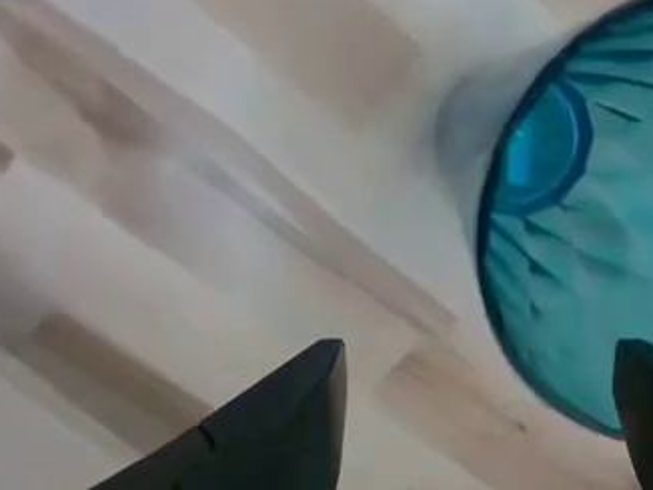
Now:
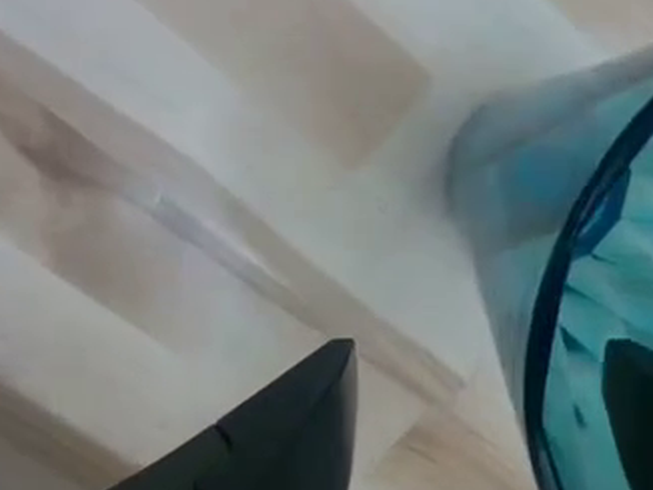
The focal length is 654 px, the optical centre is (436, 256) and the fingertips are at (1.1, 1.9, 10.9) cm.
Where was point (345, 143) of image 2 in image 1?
[351, 106]
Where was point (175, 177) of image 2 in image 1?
[211, 138]
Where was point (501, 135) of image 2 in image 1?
[478, 101]
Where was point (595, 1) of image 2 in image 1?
out of view
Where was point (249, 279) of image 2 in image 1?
[271, 224]
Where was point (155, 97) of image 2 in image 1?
[195, 70]
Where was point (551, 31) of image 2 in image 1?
[521, 8]
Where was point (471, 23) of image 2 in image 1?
[454, 3]
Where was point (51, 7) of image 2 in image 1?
out of view
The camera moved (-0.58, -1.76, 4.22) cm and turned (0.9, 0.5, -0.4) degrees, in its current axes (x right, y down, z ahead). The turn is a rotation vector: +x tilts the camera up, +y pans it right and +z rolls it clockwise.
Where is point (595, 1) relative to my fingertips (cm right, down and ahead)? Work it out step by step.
In image 1: out of view, so can't triangulate
Estimated depth ≈ 22.1 cm
Right of the camera = (x − centre x) × depth / focal length = (595 − 436) × 22.1 / 654 = 5.4 cm
Down from the camera = (y − centre y) × depth / focal length = (1 − 256) × 22.1 / 654 = -8.6 cm
Offset = (right, down, depth) − fingertips = (5.4, -8.6, 22.1) − (1.1, 1.9, 10.9) = (4.3, -10.5, 11.2) cm
Between the fingers? no
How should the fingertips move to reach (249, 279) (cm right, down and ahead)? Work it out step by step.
In image 1: (271, 224)
Lens distortion: small
Without the rotation = (271, 224) rotated by (-0.9, -0.5, 0.4) degrees = (265, 233)
Parallax in y = 233 − 279 = -46 px
Pixels from centre = 233 − 256 = -23 px
Depth = (focal length × move down − pixels from centre × move ahead) / parallax = (654 × (-1.76) − (-23) × 4.22) / (-46) = (-1151.04 − (-97.06)) / (-46) = -1053.98 / (-46) = 22.9 cm
Right of the camera = (x − centre x) × depth / focal length = (249 − 436) × 22.9 / 654 = -6.5 cm
Down from the camera = (y − centre y) × depth / focal length = (279 − 256) × 22.9 / 654 = 0.8 cm
Offset = (right, down, depth) − fingertips = (-6.5, 0.8, 22.9) − (1.1, 1.9, 10.9) = (-7.6, -1.1, 12.0) cm
Between the fingers? no
